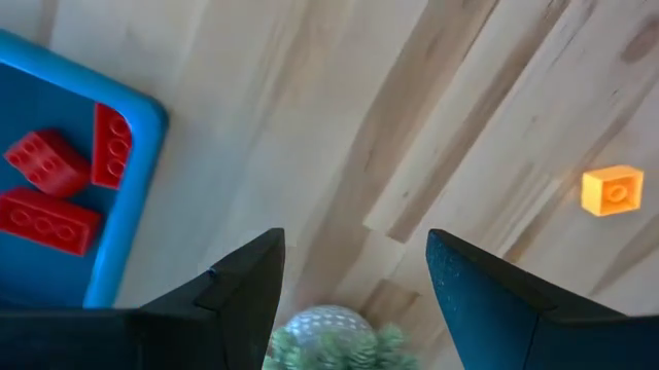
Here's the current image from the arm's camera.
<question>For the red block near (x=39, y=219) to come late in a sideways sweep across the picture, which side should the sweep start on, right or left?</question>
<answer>right</answer>
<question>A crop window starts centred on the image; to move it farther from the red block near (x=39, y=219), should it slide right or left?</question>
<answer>right</answer>
